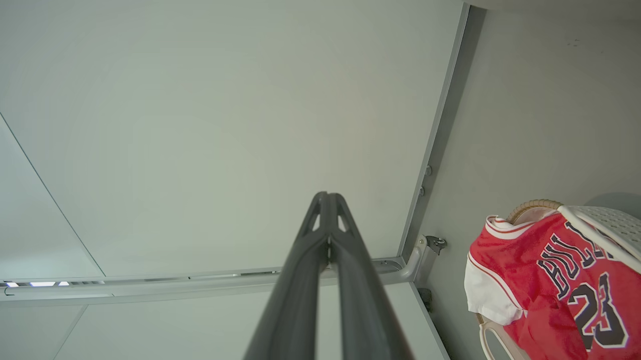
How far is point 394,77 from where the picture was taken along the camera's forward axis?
654mm

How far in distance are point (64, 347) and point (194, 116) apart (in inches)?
30.34

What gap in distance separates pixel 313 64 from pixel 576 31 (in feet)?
1.696

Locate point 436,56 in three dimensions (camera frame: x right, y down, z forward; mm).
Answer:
(305, -319, 633)

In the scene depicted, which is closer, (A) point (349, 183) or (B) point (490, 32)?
(B) point (490, 32)

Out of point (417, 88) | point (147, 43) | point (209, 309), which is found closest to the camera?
point (147, 43)

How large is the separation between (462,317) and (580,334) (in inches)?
20.61

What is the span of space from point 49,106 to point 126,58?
255mm

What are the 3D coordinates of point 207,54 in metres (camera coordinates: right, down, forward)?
(-0.272, -0.302, 0.589)

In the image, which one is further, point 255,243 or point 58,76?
point 255,243

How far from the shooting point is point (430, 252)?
90.6cm

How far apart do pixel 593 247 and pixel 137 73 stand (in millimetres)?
907

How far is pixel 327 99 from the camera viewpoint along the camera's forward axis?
67.3 centimetres

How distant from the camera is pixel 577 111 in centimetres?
41.2

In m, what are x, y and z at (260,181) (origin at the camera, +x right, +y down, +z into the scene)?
(-0.189, 0.008, 0.783)

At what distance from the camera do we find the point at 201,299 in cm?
82.3

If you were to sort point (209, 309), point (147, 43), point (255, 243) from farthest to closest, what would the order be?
point (255, 243) > point (209, 309) > point (147, 43)

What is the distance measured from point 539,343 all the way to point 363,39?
67.9cm

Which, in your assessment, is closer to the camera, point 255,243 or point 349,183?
point 349,183

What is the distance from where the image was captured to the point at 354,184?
32.53 inches

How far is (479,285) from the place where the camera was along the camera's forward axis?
1.520ft

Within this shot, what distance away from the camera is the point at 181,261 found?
0.933 meters

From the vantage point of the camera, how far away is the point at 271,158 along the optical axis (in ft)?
2.452
